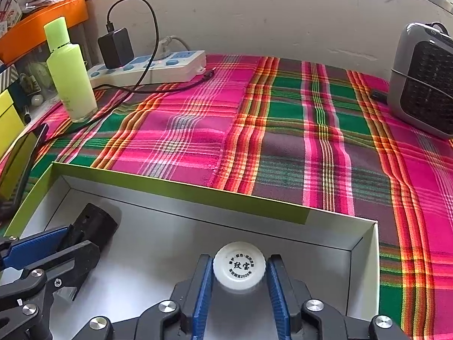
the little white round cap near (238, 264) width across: 2.6 cm.
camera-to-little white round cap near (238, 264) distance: 11.4 cm.
